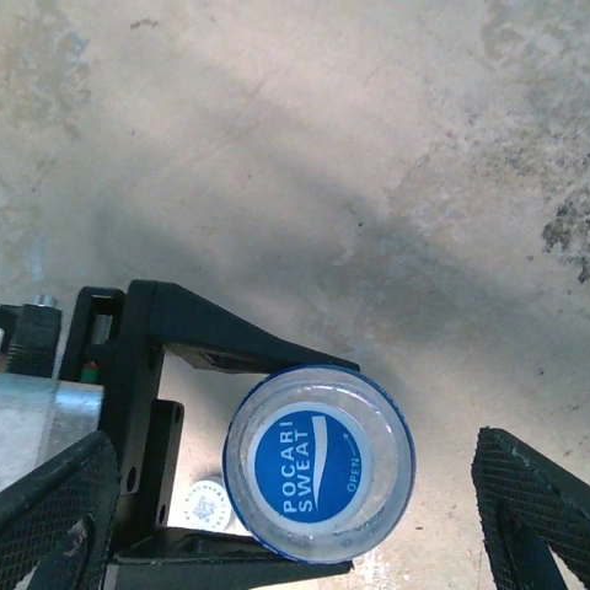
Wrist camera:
Input: Work out how far left or right the small pale cap near x=205, y=504 is from the claw. Report lengths in metres.
Output: Left 0.048 m.
Input: Vertically, in the tool's frame, how far is it from the tool tip's line to the small pale cap near x=205, y=504? Report lengths in metres.
Output: Down 0.152 m.
Input: Project the fingertip-to-small pale cap near x=205, y=504 vector onto the approach axis: how long is it? Report lengths in metres.
Output: 0.109 m.
